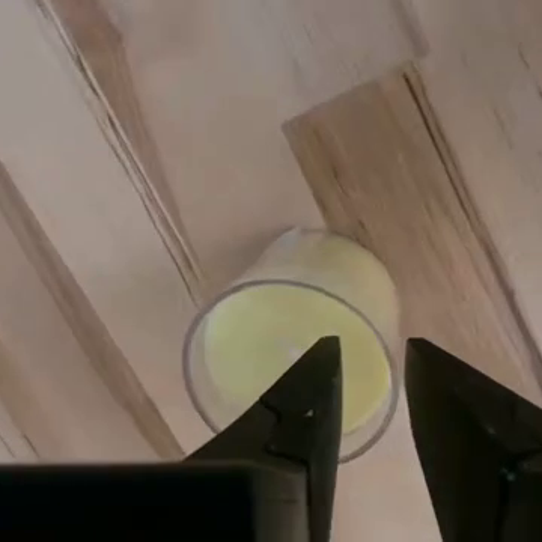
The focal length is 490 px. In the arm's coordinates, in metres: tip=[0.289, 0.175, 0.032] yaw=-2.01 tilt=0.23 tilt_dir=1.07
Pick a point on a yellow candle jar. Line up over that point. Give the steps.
Yellow candle jar: pixel (280, 339)
Where the gripper would land: (385, 344)
Error right in the picture ≈ -0.026 m
Error up in the picture ≈ -0.001 m
Picture right, in the arm's axes = (cos(yaw), sin(yaw)) = (cos(-2.01), sin(-2.01)) = (-0.425, -0.905)
Picture up, in the arm's axes = (-sin(yaw), cos(yaw)) = (0.905, -0.425)
Move = error right * picture right + error up * picture up = -0.026 * (-0.425, -0.905) + (-0.001) * (0.905, -0.425) = (0.010, 0.024) m
Goal = tip + move = (0.289, 0.175) + (0.010, 0.024) = (0.299, 0.199) m
Distance to move = sqrt(0.010^2 + 0.024^2) = 0.026 m
Lined up before the move (within 0.02 m)? 0.026 >= 0.02, so no
